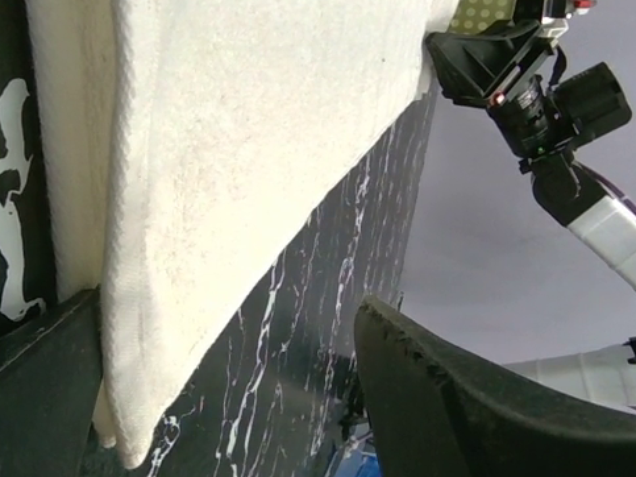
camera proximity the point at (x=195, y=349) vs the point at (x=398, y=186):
the point at (x=195, y=349)
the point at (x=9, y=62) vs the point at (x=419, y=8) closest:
the point at (x=9, y=62)
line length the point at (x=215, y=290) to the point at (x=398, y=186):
20.9 inches
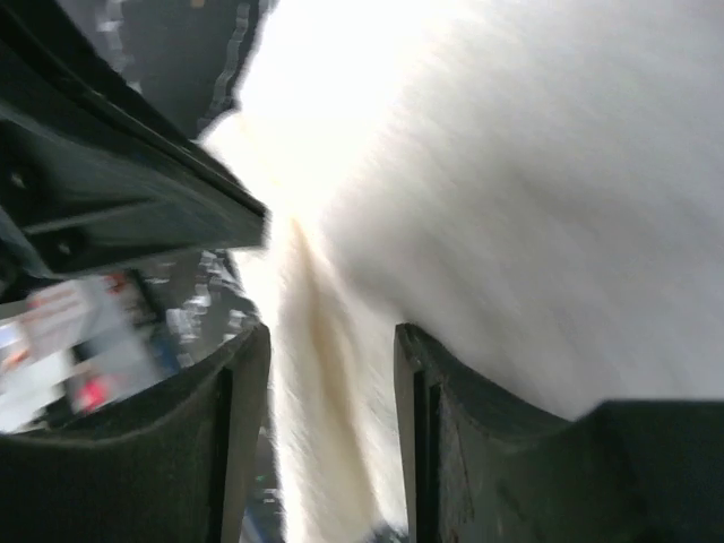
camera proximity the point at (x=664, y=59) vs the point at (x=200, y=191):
the point at (x=664, y=59)
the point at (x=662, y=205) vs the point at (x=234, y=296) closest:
the point at (x=662, y=205)
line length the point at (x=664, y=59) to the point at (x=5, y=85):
6.1 inches
